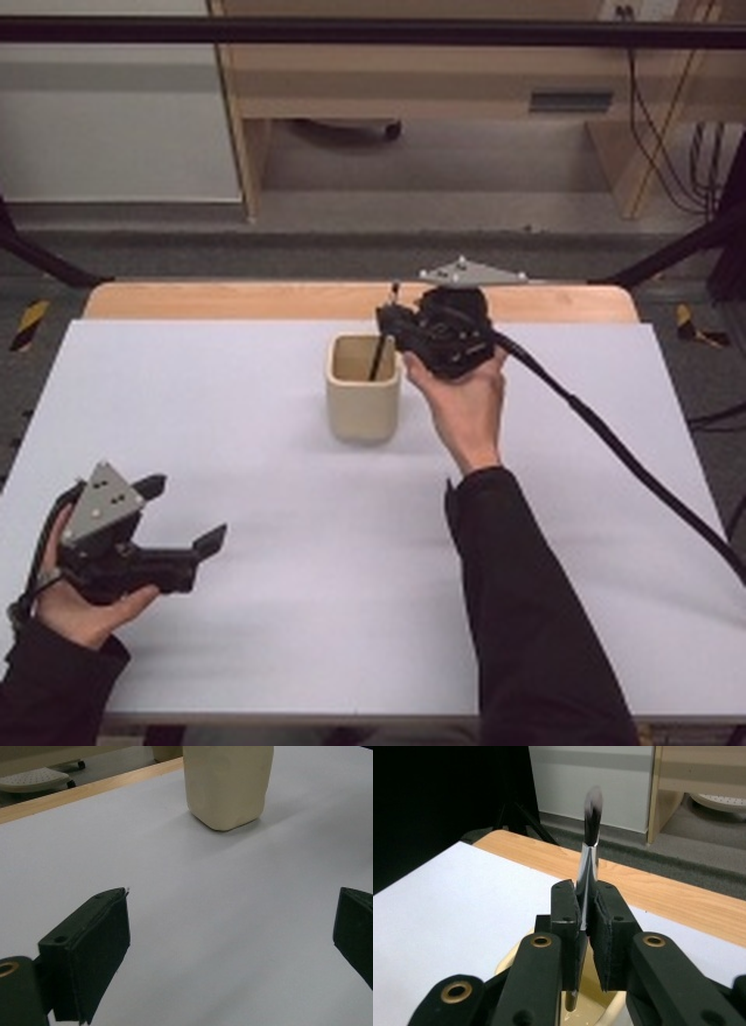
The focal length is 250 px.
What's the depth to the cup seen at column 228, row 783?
Maybe 0.257 m.
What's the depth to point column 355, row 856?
Maybe 0.265 m.
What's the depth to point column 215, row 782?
Maybe 0.258 m.
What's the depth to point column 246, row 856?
Maybe 0.275 m.
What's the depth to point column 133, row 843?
Maybe 0.304 m.
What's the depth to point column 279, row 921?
Maybe 0.213 m.
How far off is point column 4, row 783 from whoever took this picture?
It's 1.588 m away.
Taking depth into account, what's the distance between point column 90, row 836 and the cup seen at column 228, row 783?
I'd say 0.177 m.
